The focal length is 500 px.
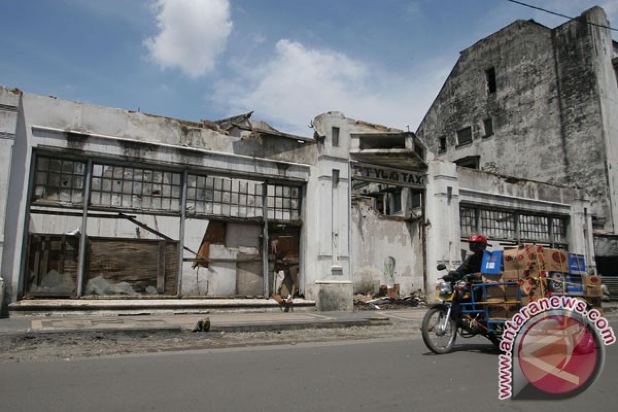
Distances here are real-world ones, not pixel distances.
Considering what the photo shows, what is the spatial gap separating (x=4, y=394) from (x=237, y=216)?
9.59 meters

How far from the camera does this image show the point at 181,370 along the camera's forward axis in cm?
568

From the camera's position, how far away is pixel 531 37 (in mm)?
26641

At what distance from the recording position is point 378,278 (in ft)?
56.7

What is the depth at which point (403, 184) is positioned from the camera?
16812 millimetres

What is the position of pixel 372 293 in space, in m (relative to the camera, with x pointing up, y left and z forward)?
(-2.99, -2.16, 17.00)

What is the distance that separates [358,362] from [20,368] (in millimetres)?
3991

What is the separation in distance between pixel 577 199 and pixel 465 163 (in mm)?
8234

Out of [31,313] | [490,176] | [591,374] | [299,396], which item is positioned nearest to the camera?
[299,396]

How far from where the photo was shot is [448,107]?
103 feet

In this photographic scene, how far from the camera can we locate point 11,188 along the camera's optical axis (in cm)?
1092

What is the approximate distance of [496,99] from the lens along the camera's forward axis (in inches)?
1117

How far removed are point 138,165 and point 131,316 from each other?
377cm

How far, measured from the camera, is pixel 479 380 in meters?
5.30

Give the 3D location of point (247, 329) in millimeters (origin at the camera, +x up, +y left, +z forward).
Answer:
(-2372, 1173, 9531)

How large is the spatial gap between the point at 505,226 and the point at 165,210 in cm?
1390

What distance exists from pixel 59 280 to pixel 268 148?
6387 millimetres

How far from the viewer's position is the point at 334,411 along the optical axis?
161 inches

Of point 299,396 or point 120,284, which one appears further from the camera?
point 120,284

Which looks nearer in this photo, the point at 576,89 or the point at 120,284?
the point at 120,284

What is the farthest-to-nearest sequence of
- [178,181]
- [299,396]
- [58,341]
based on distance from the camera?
[178,181] → [58,341] → [299,396]

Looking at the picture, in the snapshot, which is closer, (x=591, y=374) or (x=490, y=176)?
(x=591, y=374)

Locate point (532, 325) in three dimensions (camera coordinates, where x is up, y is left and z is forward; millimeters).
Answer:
(-1715, -3206, 7102)
